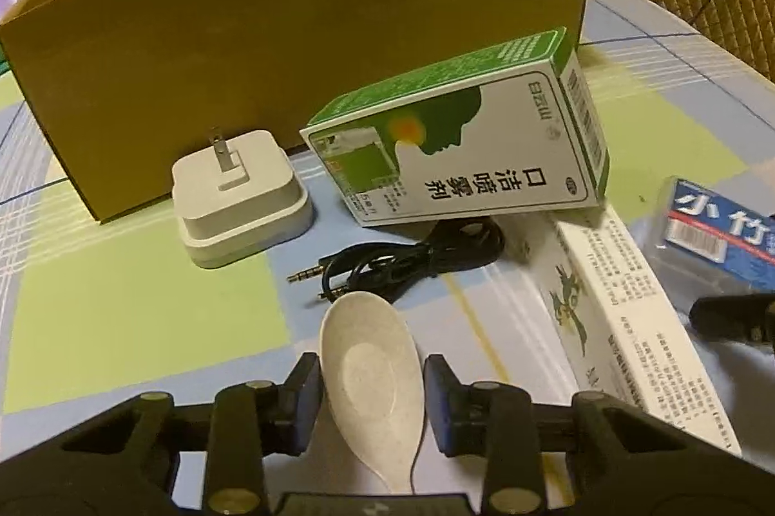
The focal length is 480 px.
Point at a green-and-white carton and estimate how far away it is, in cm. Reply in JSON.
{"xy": [491, 130], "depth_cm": 15.4}
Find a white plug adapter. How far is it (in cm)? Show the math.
Pixel: (241, 200)
Endpoints: (177, 220), (294, 173)
Size in pixels = √((294 − 177)² + (220 − 173)²) = 126 px
Real size ≈ 5.7 cm
Distance from the camera = focal length × real size ÷ size in pixels = 480 × 5.7 ÷ 126 = 21.7 cm
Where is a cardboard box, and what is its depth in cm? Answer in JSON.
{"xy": [230, 14], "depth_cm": 19.3}
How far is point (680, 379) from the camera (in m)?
0.12
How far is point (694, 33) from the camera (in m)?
0.37
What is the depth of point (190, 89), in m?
0.21
